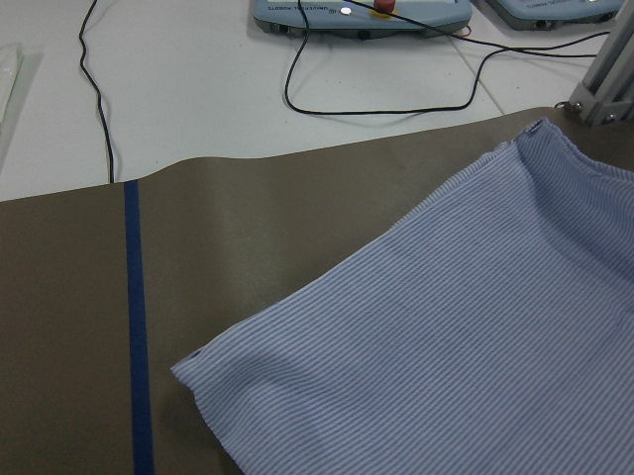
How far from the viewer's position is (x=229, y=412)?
232mm

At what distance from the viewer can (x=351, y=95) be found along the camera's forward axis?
56.8 centimetres

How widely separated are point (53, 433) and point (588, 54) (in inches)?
28.90

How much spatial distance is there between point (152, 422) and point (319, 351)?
98mm

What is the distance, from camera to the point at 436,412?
0.253m

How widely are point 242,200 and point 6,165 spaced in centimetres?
31.7

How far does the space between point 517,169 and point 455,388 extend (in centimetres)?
17.1

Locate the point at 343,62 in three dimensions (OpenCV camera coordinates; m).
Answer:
(0.034, -0.233, 0.605)

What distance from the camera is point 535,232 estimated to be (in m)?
0.323

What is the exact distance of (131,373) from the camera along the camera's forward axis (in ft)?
0.859

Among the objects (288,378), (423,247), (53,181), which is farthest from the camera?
(53,181)

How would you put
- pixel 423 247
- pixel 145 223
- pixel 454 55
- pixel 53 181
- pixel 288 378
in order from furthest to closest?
1. pixel 454 55
2. pixel 53 181
3. pixel 145 223
4. pixel 423 247
5. pixel 288 378

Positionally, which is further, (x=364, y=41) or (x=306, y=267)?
(x=364, y=41)

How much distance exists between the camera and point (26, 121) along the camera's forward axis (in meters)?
0.525

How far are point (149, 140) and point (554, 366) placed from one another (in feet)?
1.474

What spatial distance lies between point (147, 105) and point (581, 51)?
0.581 m

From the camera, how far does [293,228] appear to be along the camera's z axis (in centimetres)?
32.2

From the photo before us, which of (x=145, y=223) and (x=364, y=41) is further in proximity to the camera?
(x=364, y=41)

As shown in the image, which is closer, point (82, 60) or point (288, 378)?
point (288, 378)

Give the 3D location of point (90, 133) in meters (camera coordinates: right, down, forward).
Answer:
(-0.255, -0.121, 0.518)

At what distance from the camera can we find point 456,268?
0.296 meters

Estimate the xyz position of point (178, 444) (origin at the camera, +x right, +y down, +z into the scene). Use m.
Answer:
(-0.073, 0.107, 0.241)

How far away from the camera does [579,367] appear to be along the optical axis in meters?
0.270
